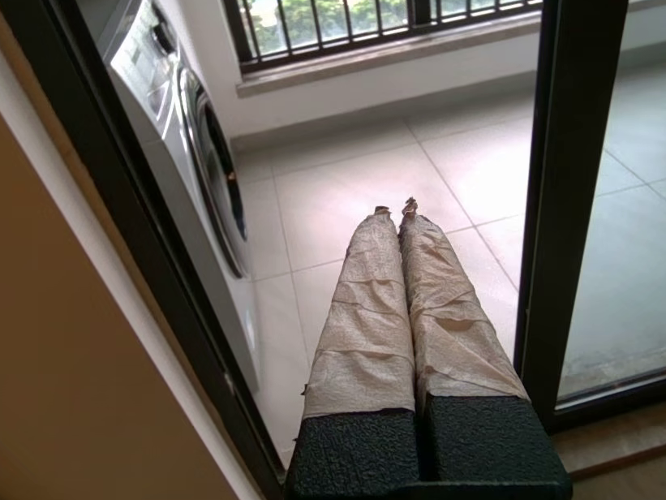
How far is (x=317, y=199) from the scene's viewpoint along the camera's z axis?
6.316 ft

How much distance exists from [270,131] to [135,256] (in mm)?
1804

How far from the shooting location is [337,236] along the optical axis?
1.752 meters

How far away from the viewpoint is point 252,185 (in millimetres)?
2049

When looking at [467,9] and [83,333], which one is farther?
[467,9]

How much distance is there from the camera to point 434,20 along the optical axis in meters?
2.282

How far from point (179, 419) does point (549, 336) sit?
1.983 ft

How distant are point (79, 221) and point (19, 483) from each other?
311 millimetres

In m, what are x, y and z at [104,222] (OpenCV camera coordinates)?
(-0.218, -0.026, 0.508)

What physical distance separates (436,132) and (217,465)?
5.565 feet

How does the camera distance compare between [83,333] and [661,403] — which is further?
[661,403]

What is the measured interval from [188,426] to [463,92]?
2.075 meters

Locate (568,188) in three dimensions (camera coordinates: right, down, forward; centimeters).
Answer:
(30.8, -8.0, 67.7)

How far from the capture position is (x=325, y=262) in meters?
1.668

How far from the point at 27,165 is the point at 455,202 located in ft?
5.024

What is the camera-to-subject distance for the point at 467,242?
1.623 metres

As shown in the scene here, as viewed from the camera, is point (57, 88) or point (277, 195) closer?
point (57, 88)

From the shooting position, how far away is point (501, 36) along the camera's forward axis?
2208 mm

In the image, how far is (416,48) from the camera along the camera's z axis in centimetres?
219.4

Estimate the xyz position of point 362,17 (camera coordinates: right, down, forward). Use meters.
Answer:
(0.127, -0.997, 2.260)

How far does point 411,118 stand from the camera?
220.5 cm

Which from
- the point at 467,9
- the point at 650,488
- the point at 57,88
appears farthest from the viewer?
the point at 467,9

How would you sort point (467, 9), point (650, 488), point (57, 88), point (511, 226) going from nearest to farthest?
1. point (57, 88)
2. point (650, 488)
3. point (511, 226)
4. point (467, 9)
